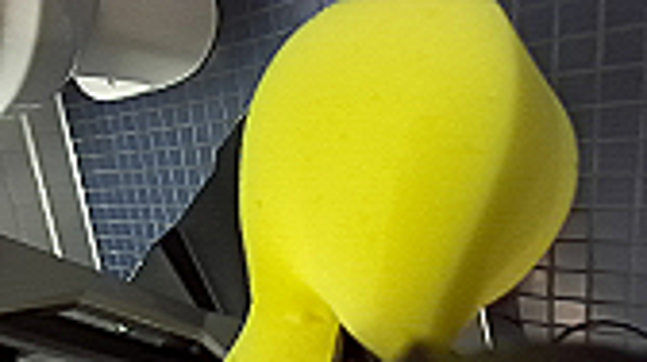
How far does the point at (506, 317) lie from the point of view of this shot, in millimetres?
608 mm.
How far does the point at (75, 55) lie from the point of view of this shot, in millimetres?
530 mm.
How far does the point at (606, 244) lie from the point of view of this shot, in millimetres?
526 mm.
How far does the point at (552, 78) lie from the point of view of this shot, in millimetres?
517 mm.
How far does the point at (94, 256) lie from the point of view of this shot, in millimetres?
1089 mm.
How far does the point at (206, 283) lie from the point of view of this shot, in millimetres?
545 mm.
